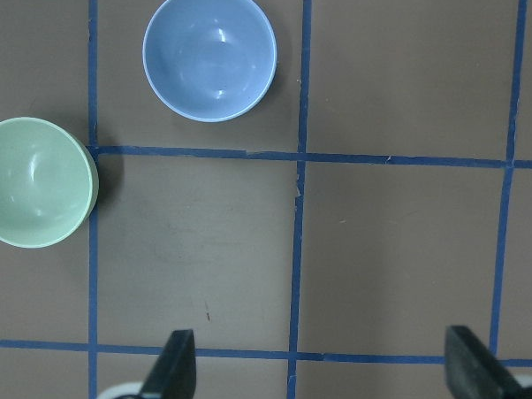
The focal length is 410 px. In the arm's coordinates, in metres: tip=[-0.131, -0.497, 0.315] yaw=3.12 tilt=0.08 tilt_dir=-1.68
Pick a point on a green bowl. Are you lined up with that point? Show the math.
Green bowl: at (41, 181)
Where the gripper would land: (296, 230)
Offset right in the picture ≈ -0.292 m
Offset up in the picture ≈ 0.064 m
Picture right, in the arm's axes = (cos(yaw), sin(yaw)) = (cos(3.12), sin(3.12)) = (-1.000, 0.022)
Picture up, in the arm's axes = (-sin(yaw), cos(yaw)) = (-0.022, -1.000)
Move = offset right × picture right + offset up × picture up = -0.292 × (-1.000, 0.022) + 0.064 × (-0.022, -1.000) = (0.291, -0.070) m
Target = tip + move = (-0.131, -0.497) + (0.291, -0.070) = (0.160, -0.567) m
Distance to move = √(0.291² + (-0.070)²) = 0.299 m
Lined up (within 0.02 m)? 0.299 ≥ 0.02, so no
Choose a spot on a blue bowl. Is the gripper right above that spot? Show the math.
Blue bowl: at (209, 52)
Where the gripper would land: (296, 230)
Offset right in the picture ≈ -0.091 m
Offset up in the picture ≈ 0.203 m
Picture right, in the arm's axes = (cos(yaw), sin(yaw)) = (cos(3.12), sin(3.12)) = (-1.000, 0.022)
Picture up, in the arm's axes = (-sin(yaw), cos(yaw)) = (-0.022, -1.000)
Move = offset right × picture right + offset up × picture up = -0.091 × (-1.000, 0.022) + 0.203 × (-0.022, -1.000) = (0.087, -0.205) m
Target = tip + move = (-0.131, -0.497) + (0.087, -0.205) = (-0.044, -0.702) m
Distance to move = √(0.087² + (-0.205)²) = 0.223 m
Lined up (within 0.02 m)? 0.223 ≥ 0.02, so no
